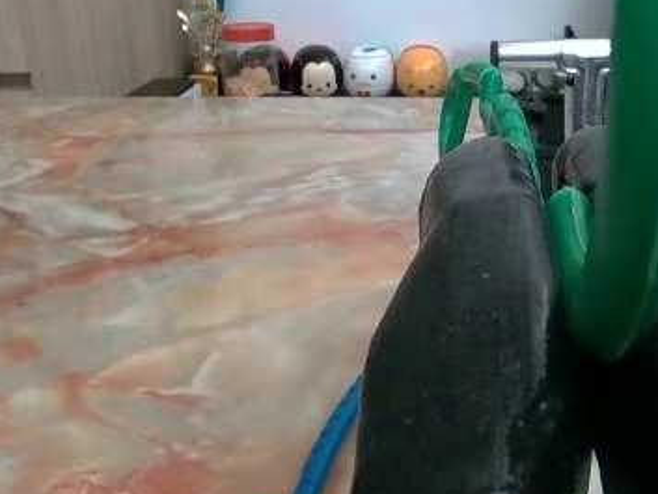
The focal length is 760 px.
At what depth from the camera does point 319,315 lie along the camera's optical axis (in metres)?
0.38

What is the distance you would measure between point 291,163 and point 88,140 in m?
0.21

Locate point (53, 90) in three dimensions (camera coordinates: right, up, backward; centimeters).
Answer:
(-36.5, 21.2, -104.3)

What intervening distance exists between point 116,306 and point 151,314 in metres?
0.02

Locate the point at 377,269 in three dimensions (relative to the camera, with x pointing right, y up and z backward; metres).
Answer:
(0.028, -0.012, -0.420)

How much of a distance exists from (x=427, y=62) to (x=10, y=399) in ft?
3.88

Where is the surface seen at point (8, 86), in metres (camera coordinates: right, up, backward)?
(-0.412, 0.211, -1.019)

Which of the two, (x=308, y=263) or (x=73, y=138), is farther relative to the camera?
(x=73, y=138)

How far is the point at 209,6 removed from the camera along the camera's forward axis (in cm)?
140.4

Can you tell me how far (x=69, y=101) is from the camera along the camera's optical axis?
83.1 cm

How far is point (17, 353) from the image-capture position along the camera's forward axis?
0.37m

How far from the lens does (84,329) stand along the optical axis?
380 mm

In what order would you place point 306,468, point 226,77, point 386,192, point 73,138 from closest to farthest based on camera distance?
point 306,468 < point 386,192 < point 73,138 < point 226,77

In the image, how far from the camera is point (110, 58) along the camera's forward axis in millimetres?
1202

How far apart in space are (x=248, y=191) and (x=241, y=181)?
0.03 meters

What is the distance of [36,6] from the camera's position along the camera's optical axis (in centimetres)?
99.8

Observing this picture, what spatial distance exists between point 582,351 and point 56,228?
48.4cm

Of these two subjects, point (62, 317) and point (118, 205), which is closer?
point (62, 317)

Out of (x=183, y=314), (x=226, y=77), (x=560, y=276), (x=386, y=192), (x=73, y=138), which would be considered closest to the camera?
(x=560, y=276)

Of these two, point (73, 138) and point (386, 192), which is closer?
point (386, 192)

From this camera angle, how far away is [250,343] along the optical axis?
1.171 feet

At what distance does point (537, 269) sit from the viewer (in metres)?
0.06

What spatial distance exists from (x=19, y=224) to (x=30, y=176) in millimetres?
105
